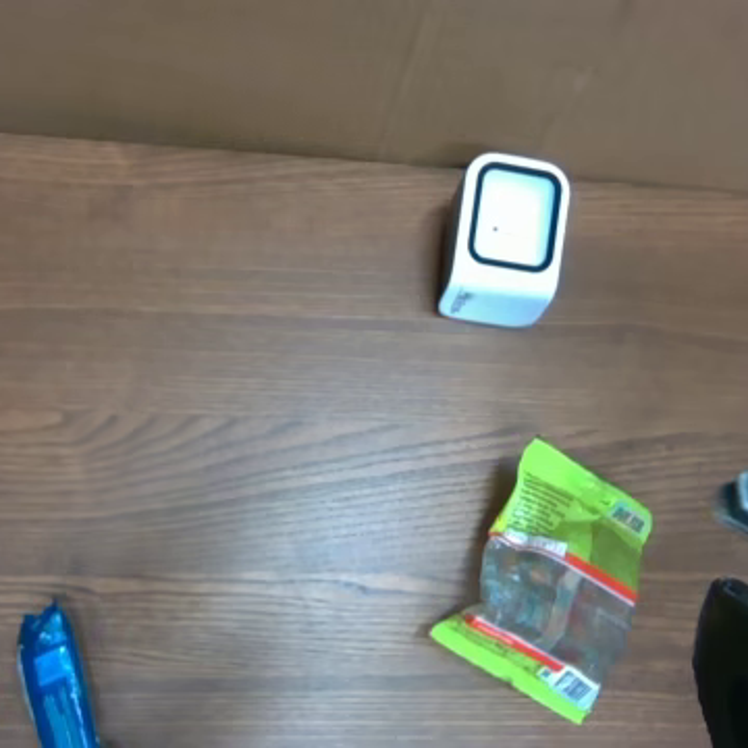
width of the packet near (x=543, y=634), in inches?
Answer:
5.0 inches.
